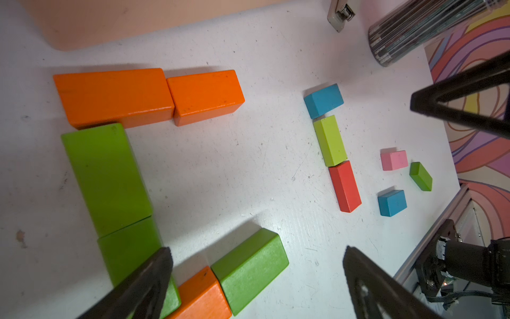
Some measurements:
The approach-axis offset between the TCP and the blue block located at (323, 100) is 174 millimeters.
The blue block located at (323, 100) is positioned to the gripper's right.
Straight-line range from the fingertips to the green block located at (255, 261): 59 millimeters.
In gripper coordinates, the offset from the fingertips to the orange block located at (128, 97) is 83 millimeters left, 68 millimeters up and 58 millimeters forward.
